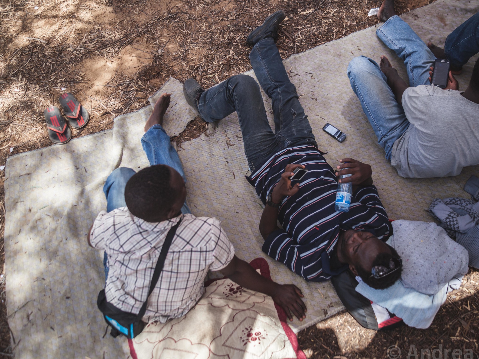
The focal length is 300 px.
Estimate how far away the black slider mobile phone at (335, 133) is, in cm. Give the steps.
Edge pixels: (324, 125), (344, 139)
True size across the line of sight ≈ 30.9 cm
Apparent size = √((344 − 324)² + (139 − 125)²) = 24 px
Distance = focal length × true size / apparent size = 300 × 30.9 / 24 = 386.2 cm
